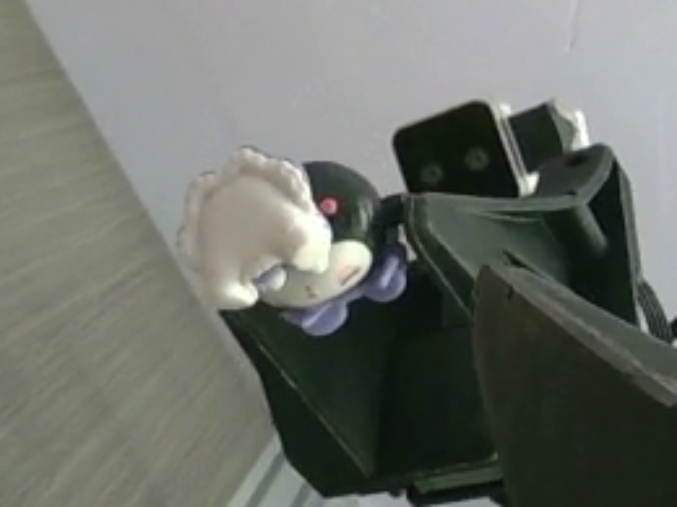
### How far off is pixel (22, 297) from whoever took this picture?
53.3 centimeters.

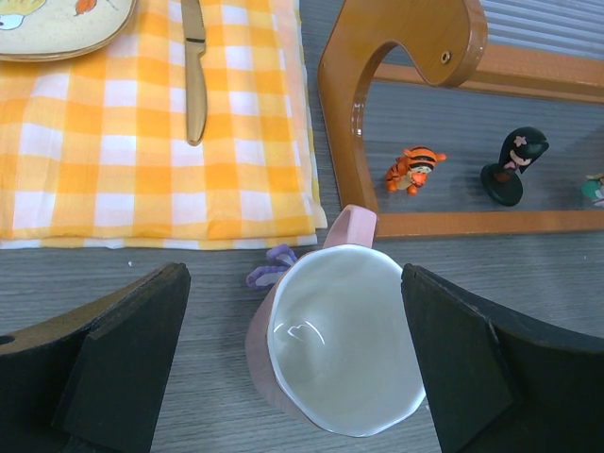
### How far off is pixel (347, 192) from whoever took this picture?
30.8 centimeters.

